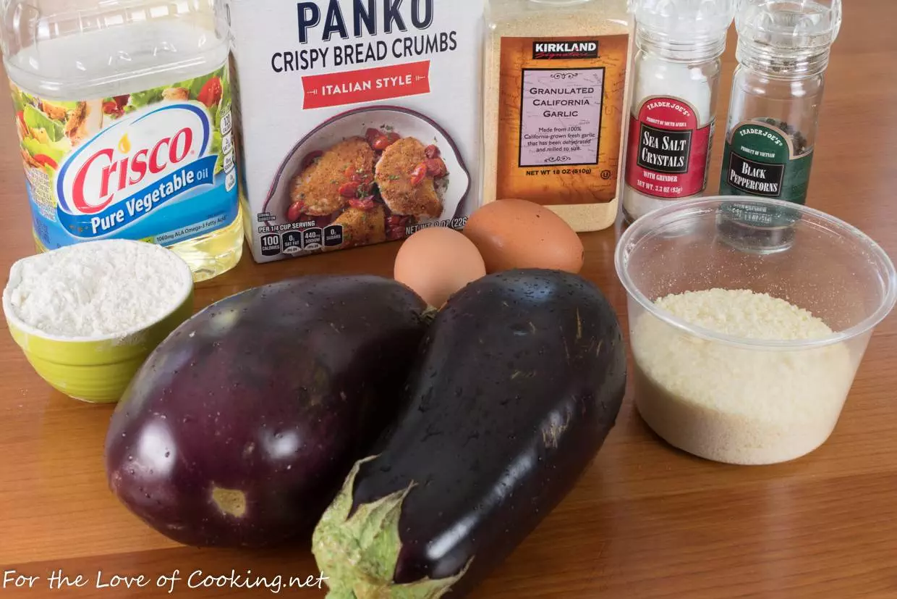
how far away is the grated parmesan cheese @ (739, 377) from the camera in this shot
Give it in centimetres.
Around 69.0 centimetres.
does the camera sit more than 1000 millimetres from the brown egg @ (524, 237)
No.
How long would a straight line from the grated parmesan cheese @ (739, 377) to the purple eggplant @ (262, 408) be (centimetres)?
Around 21.6 centimetres.
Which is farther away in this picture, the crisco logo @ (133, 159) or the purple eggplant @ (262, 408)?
The crisco logo is further.
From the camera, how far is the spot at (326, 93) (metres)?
0.808 metres from the camera.
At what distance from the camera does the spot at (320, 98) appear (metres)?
About 0.808 metres.
